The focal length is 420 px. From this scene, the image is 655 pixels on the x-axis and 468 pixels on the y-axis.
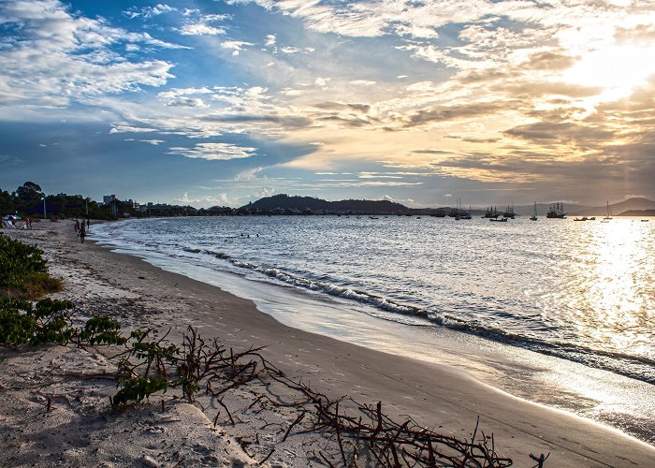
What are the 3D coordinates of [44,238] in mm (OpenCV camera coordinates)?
(-29103, 433, 43156)

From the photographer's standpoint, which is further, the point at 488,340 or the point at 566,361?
the point at 488,340

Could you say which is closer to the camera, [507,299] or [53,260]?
[507,299]

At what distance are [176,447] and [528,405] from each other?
5.43 metres

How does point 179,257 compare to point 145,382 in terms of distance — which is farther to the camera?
point 179,257

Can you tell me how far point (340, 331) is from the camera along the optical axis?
37.6 ft

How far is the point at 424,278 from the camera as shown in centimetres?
2327

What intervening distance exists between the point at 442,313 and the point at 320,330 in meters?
5.26

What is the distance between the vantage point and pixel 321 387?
6.40 metres

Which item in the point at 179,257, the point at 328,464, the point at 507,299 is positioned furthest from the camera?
the point at 179,257

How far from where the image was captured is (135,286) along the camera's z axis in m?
16.1

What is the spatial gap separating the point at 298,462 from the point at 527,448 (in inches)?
115

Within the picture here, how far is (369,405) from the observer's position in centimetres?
576

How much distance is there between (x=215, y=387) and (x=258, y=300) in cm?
999

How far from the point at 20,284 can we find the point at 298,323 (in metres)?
7.49

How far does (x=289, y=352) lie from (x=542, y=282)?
62.4 ft

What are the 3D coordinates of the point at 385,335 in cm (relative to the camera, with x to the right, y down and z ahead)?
(157, 277, 1144)

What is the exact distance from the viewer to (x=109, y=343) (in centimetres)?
699

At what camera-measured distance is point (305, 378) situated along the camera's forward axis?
6.77 metres

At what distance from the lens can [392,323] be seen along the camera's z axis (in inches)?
521

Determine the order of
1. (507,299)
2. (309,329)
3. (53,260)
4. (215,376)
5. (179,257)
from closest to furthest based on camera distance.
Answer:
(215,376), (309,329), (507,299), (53,260), (179,257)

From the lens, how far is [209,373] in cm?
602

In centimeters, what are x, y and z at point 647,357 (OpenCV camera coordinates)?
(758, 291, 992)
